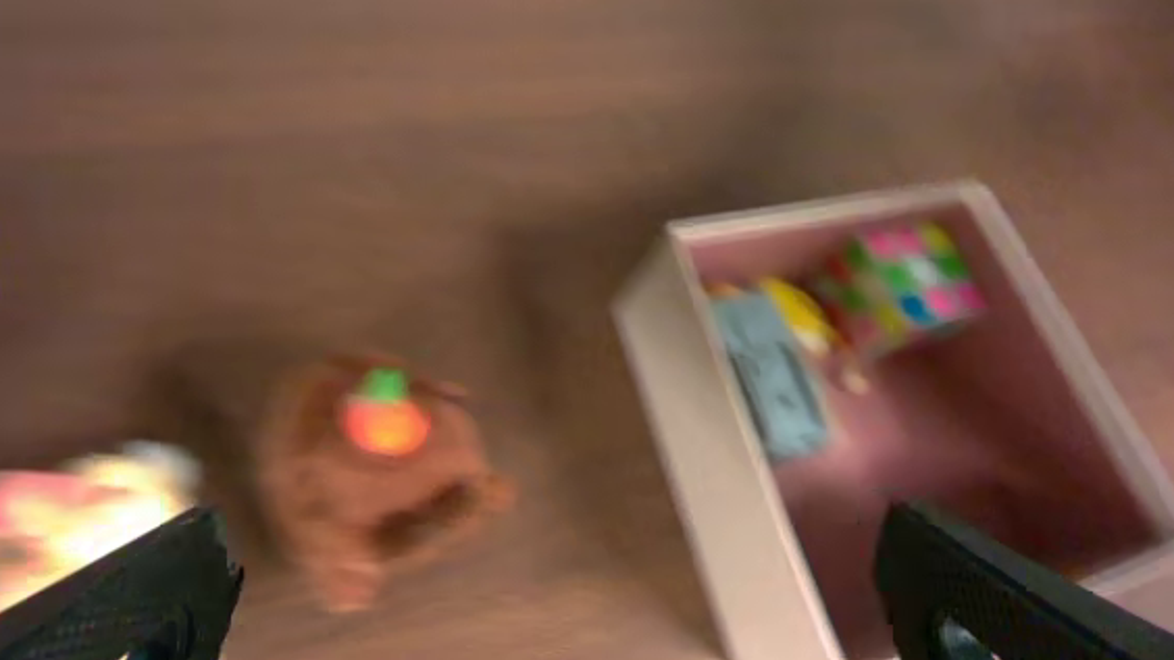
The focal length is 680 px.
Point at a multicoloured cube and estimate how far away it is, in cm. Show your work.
Position in the image: (896, 290)
Opposite edges: (831, 319), (961, 254)
Apparent size = sqrt((961 - 831)**2 + (319 - 254)**2) = 145 px
Physical size ~ 7.8 cm
Depth = focal length * physical size / apparent size = 680 * 7.8 / 145 = 36.6 cm
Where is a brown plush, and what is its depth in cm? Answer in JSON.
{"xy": [367, 511], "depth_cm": 22.0}
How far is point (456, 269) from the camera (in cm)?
37.2
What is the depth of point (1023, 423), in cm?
35.5
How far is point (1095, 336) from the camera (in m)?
0.45
